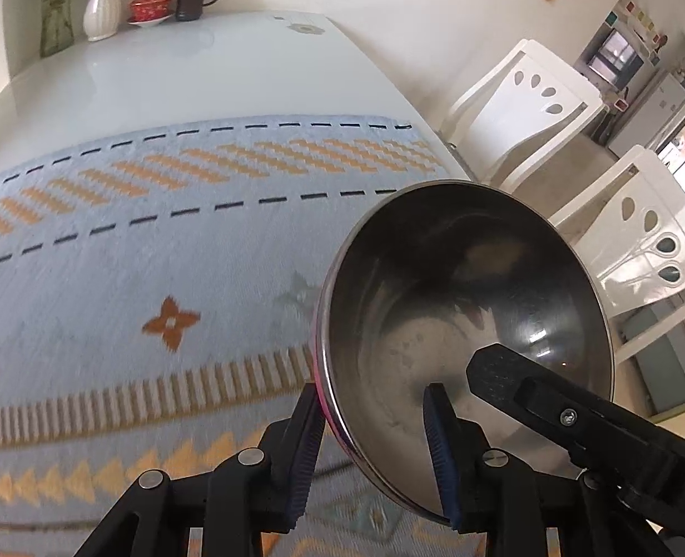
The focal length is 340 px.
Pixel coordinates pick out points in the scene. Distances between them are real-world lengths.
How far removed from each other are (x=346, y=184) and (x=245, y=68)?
299 millimetres

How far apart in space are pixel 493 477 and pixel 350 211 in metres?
0.28

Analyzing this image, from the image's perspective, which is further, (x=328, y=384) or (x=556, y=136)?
(x=556, y=136)

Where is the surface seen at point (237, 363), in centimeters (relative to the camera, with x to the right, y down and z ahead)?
(-7.1, 5.5, 21.5)

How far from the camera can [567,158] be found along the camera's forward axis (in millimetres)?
2638

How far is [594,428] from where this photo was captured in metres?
0.06

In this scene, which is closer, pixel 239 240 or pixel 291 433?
pixel 291 433

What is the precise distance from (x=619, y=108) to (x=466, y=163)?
4.25 m

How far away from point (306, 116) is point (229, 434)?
1.188 feet

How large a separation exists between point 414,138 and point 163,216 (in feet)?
1.07

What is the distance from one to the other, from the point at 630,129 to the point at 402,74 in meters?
4.63

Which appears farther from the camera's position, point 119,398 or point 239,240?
point 239,240

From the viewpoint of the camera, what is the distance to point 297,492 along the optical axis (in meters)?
0.07

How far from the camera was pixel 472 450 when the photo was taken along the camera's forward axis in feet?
0.24

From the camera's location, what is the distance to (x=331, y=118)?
40.3 cm

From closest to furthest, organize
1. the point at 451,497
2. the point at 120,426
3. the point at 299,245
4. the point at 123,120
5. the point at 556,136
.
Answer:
the point at 451,497 < the point at 120,426 < the point at 299,245 < the point at 123,120 < the point at 556,136

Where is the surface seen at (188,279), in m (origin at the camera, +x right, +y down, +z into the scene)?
(-0.116, -0.001, 0.238)

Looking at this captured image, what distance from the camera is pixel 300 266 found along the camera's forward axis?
10.59 inches

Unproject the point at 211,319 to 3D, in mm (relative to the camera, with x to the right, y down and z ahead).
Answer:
(-93, 27, 227)

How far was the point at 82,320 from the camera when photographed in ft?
0.65

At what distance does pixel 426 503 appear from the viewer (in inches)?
3.42

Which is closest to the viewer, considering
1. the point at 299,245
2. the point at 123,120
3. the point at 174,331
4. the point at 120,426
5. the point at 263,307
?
the point at 120,426

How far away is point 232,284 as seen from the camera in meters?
0.24
